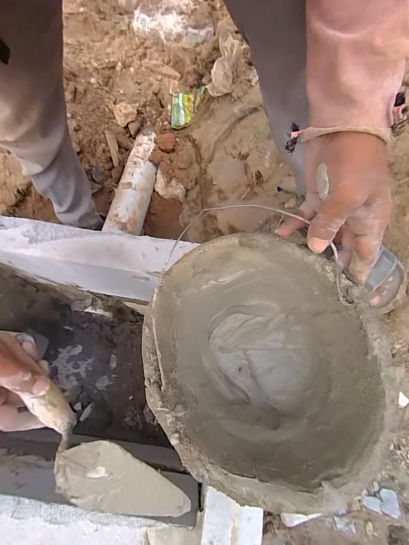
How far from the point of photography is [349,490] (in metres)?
0.196

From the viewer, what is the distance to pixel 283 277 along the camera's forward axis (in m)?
0.305

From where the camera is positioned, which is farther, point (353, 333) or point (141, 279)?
point (141, 279)

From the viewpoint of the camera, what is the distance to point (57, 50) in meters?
0.455

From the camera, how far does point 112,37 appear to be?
3.274 feet

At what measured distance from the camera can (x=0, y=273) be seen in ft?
1.865

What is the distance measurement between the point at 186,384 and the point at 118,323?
2.089 ft

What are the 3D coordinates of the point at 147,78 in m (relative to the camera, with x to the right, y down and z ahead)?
(-0.211, -0.719, 0.940)

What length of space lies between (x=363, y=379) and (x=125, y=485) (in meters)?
0.268

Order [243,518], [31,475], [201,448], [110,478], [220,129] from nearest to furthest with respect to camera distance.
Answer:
[201,448]
[110,478]
[243,518]
[31,475]
[220,129]

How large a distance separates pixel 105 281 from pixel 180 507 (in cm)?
38.9

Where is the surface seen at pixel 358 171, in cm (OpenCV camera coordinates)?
(11.5, -7.5, 19.0)

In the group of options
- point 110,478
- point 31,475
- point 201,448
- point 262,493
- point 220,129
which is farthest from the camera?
point 220,129

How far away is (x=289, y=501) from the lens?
0.656 ft

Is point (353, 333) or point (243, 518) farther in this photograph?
point (243, 518)

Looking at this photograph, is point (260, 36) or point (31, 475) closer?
point (260, 36)

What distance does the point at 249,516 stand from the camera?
1.054 ft

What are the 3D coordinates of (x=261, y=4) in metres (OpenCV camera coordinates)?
(0.061, -0.284, 0.269)

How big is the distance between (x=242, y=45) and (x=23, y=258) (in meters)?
0.809

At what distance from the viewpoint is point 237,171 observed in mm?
749

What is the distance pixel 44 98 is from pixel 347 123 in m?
0.547

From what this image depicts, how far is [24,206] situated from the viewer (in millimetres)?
855

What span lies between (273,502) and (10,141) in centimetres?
70.4
